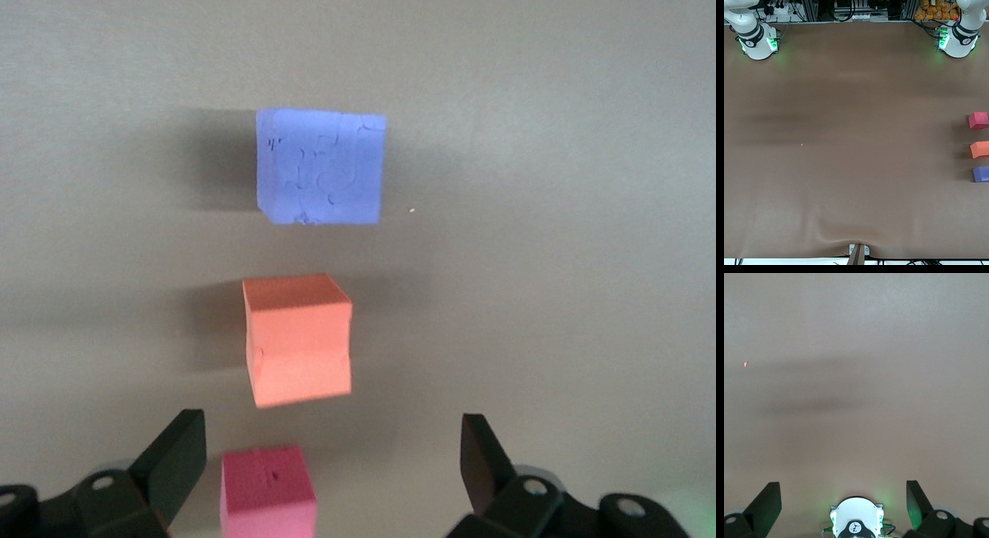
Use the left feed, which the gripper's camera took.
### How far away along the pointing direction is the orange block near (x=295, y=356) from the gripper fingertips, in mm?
96

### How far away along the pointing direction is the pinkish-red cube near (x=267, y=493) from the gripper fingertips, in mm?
125

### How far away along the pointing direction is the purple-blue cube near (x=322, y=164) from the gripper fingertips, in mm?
75

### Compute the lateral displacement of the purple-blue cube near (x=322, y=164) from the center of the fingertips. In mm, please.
left by 10

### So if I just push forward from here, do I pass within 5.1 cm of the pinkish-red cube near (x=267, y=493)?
No.

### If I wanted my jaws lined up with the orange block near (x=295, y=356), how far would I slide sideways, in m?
left by 0.029

